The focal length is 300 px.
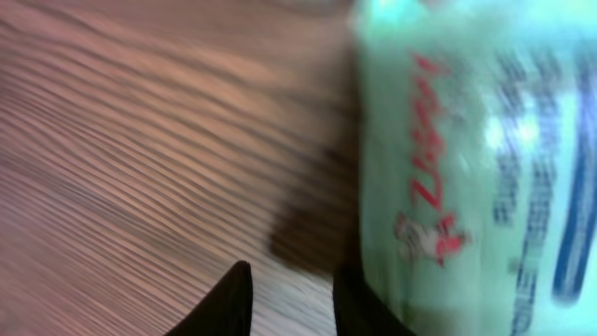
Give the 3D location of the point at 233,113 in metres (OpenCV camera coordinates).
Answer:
(-0.022, -0.019, 0.109)

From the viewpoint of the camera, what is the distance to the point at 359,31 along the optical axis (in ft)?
0.303

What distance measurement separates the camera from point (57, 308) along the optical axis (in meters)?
0.154

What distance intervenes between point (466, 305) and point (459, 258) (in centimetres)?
1.5

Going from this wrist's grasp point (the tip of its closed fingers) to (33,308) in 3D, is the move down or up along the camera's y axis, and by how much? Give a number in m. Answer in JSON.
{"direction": "down", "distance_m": 0.041}

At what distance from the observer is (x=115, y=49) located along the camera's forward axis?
123mm

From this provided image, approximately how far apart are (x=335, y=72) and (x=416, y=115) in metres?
0.029

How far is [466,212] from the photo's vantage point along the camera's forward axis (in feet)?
0.274

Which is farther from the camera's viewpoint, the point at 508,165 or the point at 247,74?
the point at 247,74

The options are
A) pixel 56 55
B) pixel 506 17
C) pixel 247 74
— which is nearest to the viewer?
pixel 506 17

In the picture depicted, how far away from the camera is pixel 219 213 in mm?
116

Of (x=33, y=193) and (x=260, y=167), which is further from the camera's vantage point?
(x=33, y=193)

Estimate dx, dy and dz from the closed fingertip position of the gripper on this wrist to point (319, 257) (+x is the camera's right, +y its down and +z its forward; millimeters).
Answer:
(8, -3, 10)

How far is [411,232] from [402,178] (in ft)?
0.053

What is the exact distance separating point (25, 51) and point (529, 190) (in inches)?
8.10

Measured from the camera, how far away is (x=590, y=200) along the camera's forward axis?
0.255 feet

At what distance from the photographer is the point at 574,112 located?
0.076 metres

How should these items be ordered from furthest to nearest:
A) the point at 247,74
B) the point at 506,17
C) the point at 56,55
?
the point at 56,55 > the point at 247,74 > the point at 506,17

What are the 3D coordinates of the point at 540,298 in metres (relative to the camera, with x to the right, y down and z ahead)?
(0.068, 0.037, 0.084)

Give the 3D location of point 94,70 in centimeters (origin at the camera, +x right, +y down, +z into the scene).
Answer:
(-8.6, -4.1, 12.8)

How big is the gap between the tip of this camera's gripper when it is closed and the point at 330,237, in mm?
18

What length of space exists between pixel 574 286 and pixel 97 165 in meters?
0.175

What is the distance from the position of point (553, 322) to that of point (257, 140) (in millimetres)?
103

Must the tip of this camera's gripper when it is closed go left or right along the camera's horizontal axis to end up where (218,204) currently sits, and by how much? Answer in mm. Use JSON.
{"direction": "left", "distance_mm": 29}

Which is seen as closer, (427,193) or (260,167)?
(427,193)

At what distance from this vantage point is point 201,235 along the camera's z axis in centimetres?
12.0

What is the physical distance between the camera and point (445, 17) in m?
0.083
